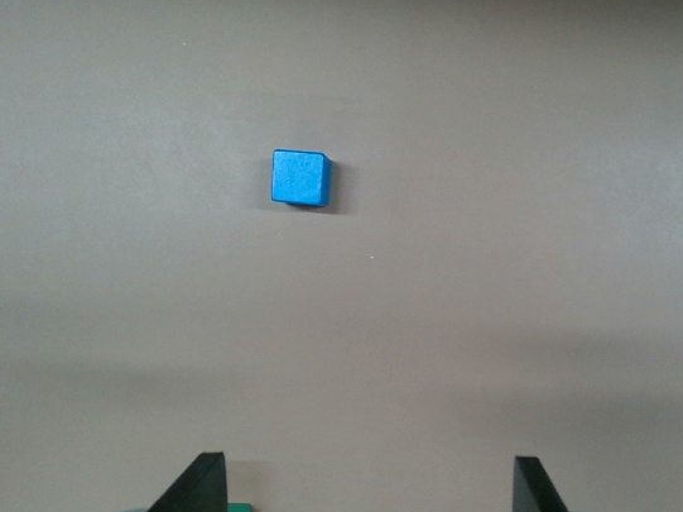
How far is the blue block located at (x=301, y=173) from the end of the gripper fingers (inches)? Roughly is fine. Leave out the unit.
14
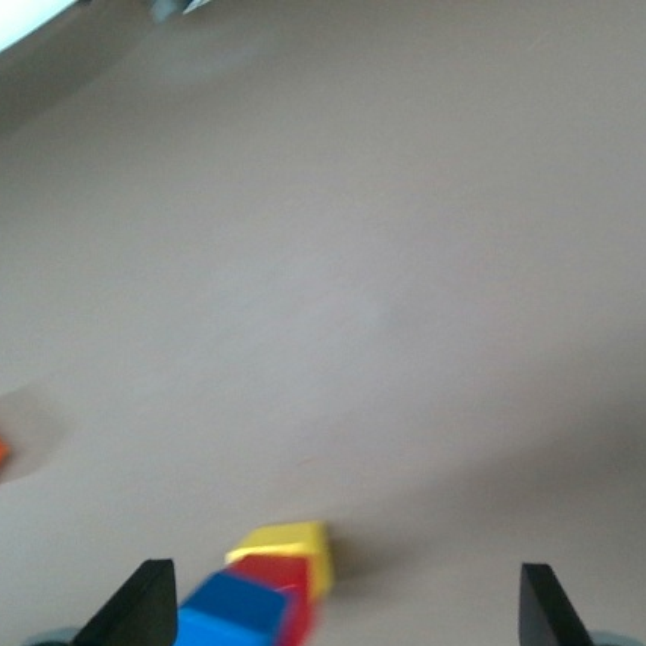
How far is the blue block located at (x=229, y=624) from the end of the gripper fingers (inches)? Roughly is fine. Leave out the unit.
6
